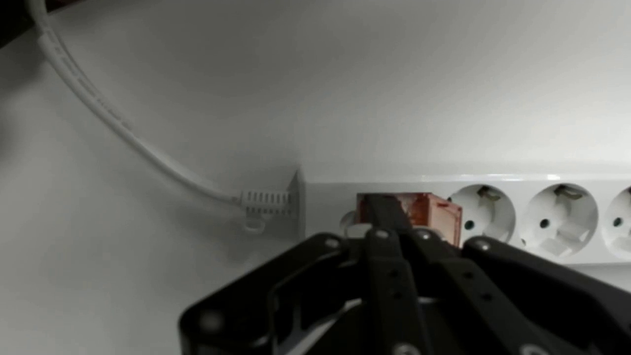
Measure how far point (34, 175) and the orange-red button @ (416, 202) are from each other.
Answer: 8.0 inches
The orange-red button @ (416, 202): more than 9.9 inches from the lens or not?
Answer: No
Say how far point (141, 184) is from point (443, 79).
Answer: 7.0 inches
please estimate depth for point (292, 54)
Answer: 7.6 inches
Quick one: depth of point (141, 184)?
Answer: 7.9 inches
